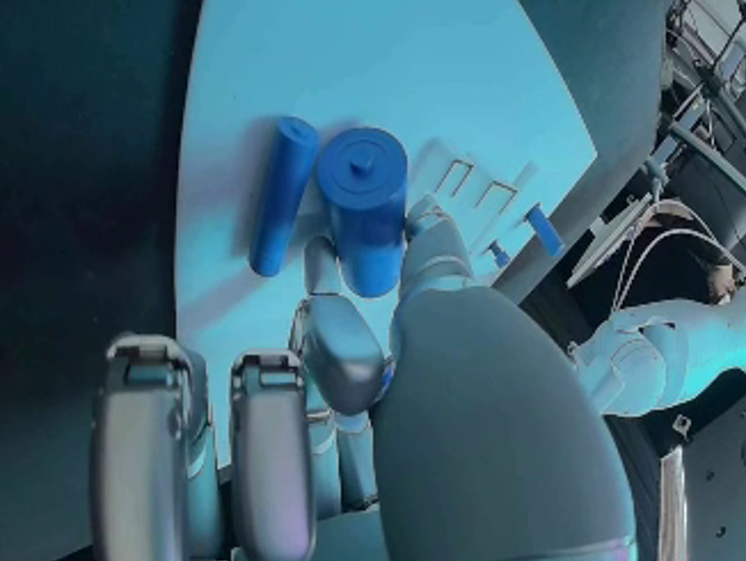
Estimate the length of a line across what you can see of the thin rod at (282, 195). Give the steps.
True span ≈ 5.0 cm
Edges: (263, 276), (301, 120)
Apparent span = √((301 − 263)² + (276 − 120)²) = 161 px
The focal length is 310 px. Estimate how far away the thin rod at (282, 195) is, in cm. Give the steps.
Distance = focal length × true span / apparent span = 310 × 5.0 / 161 = 9.6 cm
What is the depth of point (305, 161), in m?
0.090
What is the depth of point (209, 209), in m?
0.097
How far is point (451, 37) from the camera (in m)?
0.101
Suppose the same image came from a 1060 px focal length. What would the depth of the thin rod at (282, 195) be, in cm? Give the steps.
Distance = focal length × true span / apparent span = 1060 × 5.0 / 161 = 32.9 cm
